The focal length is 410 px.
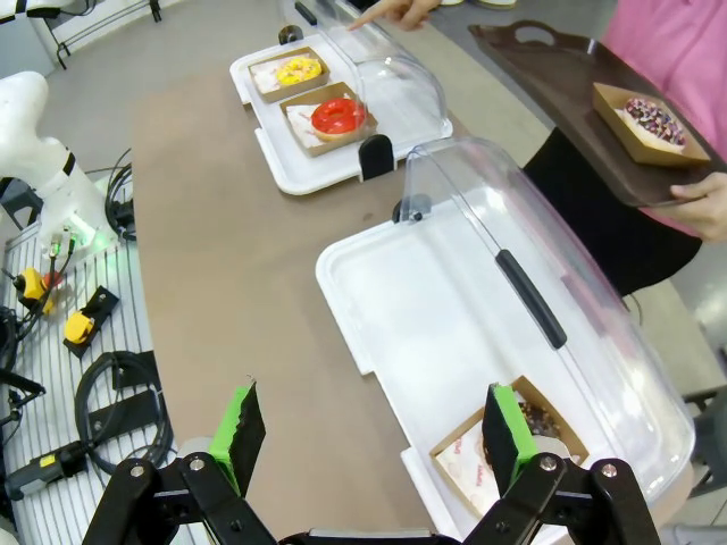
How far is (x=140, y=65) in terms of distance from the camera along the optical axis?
2.515 m

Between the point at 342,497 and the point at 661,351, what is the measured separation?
5.112 ft

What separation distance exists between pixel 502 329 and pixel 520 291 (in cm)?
20.3

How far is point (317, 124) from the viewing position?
0.655 m

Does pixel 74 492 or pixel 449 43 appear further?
pixel 449 43

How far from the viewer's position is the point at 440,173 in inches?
15.51

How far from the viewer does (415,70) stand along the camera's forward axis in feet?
1.710

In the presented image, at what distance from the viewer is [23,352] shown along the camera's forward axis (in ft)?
2.220

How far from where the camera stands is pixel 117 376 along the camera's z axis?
0.632 m

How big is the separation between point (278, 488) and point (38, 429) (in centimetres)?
58.3

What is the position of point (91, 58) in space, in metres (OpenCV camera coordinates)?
(-2.480, -2.035, 2.754)

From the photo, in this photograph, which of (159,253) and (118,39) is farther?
(118,39)

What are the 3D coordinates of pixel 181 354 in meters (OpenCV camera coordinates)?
(-0.246, 0.099, 0.512)

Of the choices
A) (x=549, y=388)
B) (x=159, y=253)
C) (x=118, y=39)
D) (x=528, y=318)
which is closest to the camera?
(x=549, y=388)

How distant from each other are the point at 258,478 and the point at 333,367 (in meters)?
0.165

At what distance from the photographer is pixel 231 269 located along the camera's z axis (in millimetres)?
570

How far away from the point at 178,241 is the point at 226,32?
9.202 ft

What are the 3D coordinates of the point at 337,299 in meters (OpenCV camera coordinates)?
(-0.032, 0.022, 0.511)

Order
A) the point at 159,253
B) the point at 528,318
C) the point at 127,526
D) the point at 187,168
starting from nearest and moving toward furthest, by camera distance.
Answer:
1. the point at 127,526
2. the point at 528,318
3. the point at 159,253
4. the point at 187,168

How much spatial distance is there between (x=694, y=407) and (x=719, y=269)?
814 mm

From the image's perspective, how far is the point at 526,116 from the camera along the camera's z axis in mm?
1948

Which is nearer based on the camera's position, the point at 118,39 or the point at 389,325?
the point at 389,325

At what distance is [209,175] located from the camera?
2.171 feet
